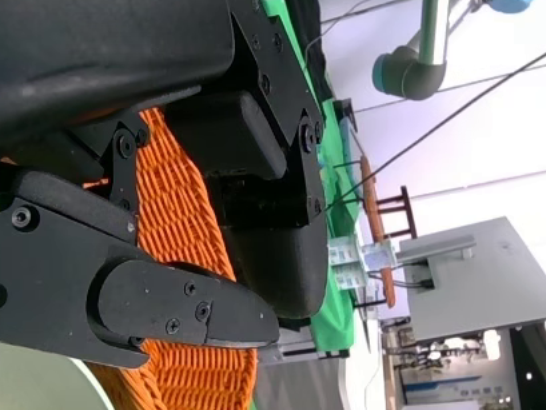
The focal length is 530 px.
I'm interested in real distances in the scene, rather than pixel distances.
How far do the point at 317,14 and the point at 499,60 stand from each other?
2.794ft

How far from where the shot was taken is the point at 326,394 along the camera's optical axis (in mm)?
1276

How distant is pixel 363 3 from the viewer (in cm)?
172.9

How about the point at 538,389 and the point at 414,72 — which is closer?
the point at 414,72

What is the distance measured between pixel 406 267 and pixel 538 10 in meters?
0.949

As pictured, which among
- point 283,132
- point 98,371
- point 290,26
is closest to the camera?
point 283,132

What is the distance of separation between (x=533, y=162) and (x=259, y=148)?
2.056 metres

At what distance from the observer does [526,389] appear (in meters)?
4.429

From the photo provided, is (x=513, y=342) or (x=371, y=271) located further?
(x=513, y=342)

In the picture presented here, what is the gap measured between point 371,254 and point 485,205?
120.8cm

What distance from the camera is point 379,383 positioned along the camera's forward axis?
1577mm

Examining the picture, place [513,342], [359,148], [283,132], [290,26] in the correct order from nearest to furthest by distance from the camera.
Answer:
[283,132]
[290,26]
[359,148]
[513,342]

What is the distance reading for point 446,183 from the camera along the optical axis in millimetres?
2019

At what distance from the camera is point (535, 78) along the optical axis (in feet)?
5.960

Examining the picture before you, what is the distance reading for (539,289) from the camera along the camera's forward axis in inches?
50.69

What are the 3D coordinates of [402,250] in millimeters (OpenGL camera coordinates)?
(372, -132, -1529)

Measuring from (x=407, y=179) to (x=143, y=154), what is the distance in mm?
1740

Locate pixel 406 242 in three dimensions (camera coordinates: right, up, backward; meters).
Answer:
(0.391, -0.111, -1.560)

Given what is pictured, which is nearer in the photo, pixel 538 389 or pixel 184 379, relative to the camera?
pixel 184 379

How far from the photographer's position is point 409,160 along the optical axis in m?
1.996

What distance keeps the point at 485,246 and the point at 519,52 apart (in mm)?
724

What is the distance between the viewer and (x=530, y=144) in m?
1.916

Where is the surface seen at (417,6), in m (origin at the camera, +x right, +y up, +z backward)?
(0.461, 0.639, -1.713)
